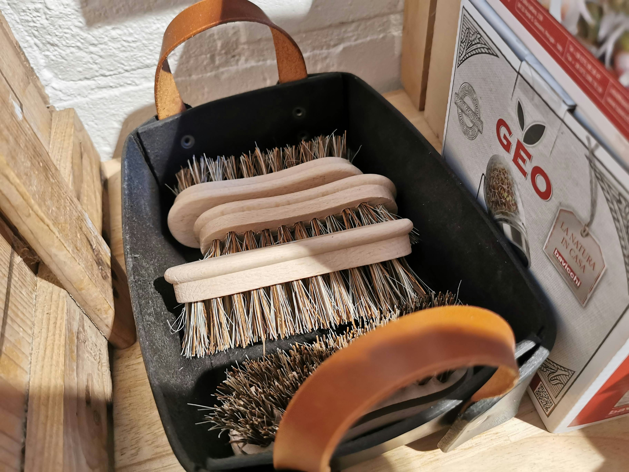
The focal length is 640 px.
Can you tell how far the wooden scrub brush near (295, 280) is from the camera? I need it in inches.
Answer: 15.2 in.
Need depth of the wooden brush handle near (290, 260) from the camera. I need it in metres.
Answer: 0.379 m.
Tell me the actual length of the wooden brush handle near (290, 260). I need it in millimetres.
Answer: 141 mm.
